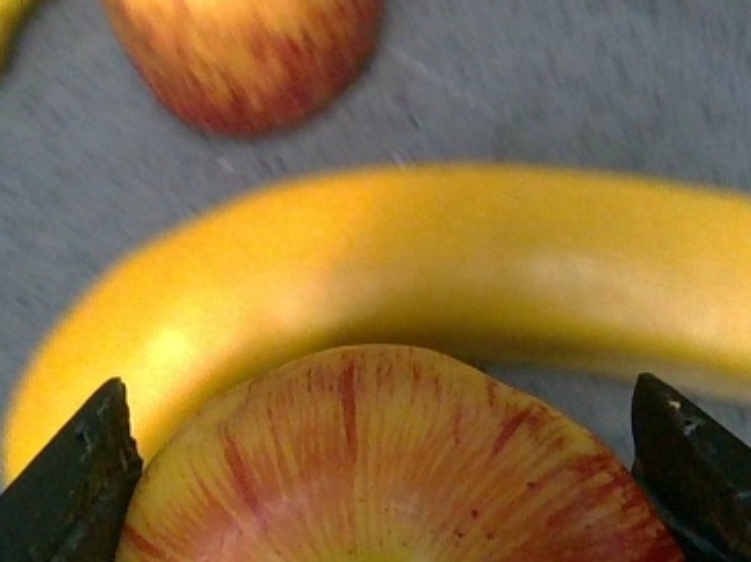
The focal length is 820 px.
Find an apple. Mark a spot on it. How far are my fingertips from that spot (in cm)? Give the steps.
Where the fingertips would meet: pixel (362, 391), depth ≈ 10.2 cm
Apple: pixel (404, 538), depth ≈ 7.5 cm
Ahead = object depth - fingertip depth = 7.5 - 10.2 = -2.7 cm
Right of the fingertips ≈ 0.2 cm
Down from the fingertips ≈ 0.8 cm
Straight-line distance = sqrt(ahead^2 + right^2 + down^2) = sqrt((-2.7)^2 + 0.2^2 + 0.8^2) = 2.8 cm
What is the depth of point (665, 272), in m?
0.142
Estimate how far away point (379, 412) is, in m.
0.081
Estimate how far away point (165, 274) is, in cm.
16.1
